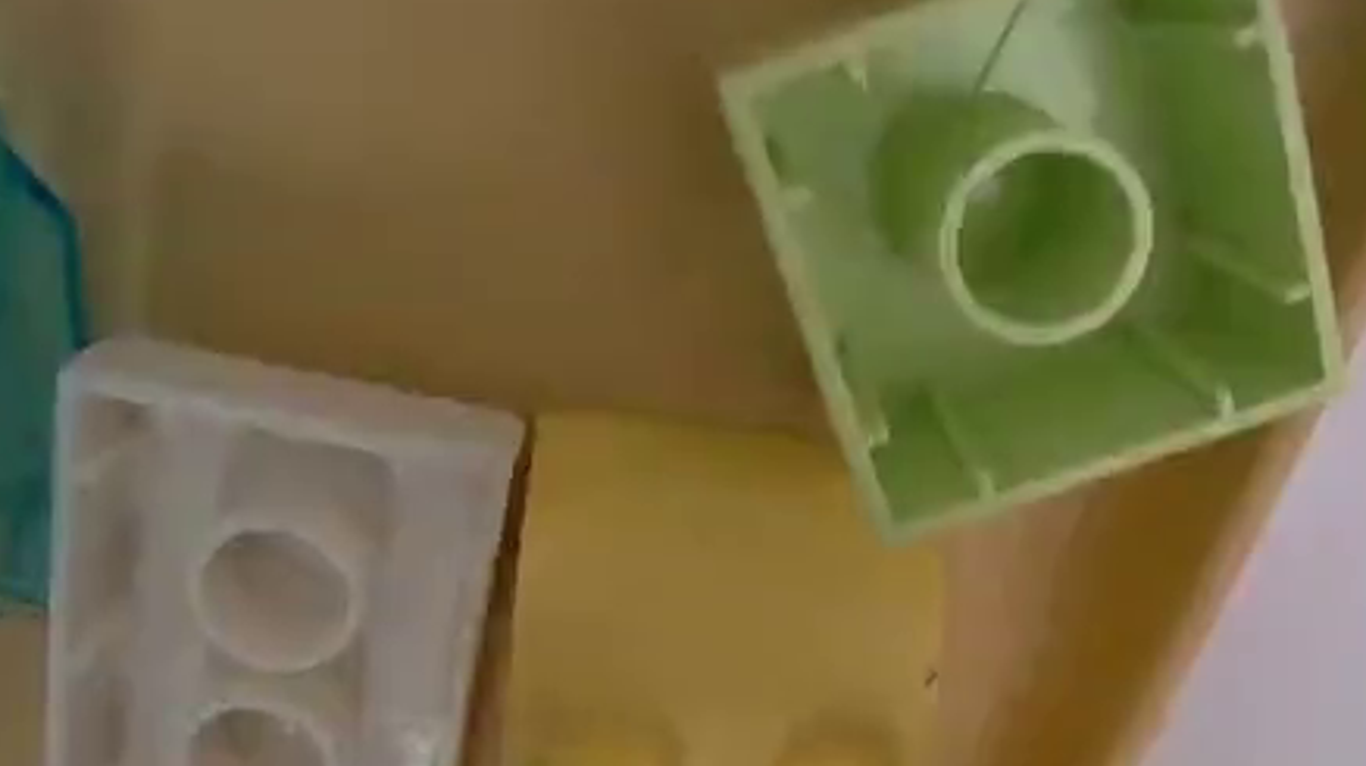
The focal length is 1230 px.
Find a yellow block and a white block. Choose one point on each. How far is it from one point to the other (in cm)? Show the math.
Yellow block: pixel (714, 551), depth ≈ 8.5 cm
White block: pixel (261, 705), depth ≈ 9.8 cm
Offset across the image ≈ 3.9 cm
Depth offset = 9.8 - 8.5 = 1.3 cm
Total distance = √(offset across the image² + depth offset²) = √(3.9² + 1.3²) = 4.1 cm
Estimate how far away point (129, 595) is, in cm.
9.5
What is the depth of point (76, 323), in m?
0.10
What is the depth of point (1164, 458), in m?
0.10
